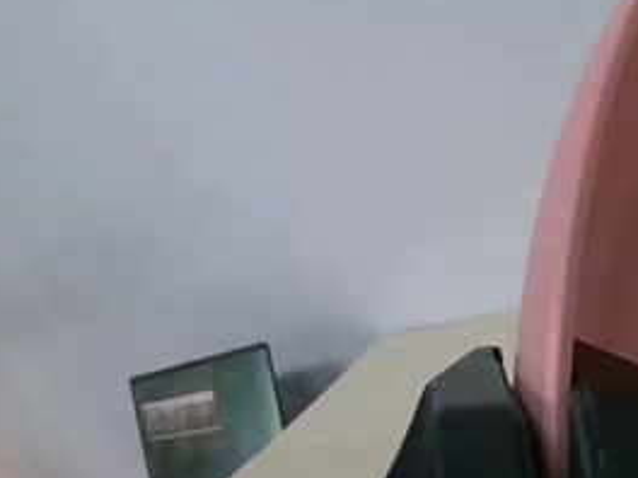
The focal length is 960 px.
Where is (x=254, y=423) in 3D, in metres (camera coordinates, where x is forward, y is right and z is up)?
(0.974, -0.063, -0.188)

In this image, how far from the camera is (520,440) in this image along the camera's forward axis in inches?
2.84

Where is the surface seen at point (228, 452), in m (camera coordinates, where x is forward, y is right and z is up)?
(1.010, -0.093, -0.225)

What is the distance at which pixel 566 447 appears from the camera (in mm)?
75

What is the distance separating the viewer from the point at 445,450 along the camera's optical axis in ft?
0.235

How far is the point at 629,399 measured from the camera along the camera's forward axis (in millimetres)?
73

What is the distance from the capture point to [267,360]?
0.959 m

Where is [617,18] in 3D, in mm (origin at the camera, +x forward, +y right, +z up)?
(93, 30, 22)

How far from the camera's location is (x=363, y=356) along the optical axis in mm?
908

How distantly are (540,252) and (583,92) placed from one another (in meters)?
0.017

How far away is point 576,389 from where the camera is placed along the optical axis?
7.6cm

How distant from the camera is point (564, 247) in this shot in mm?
81

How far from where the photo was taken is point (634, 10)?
0.304ft
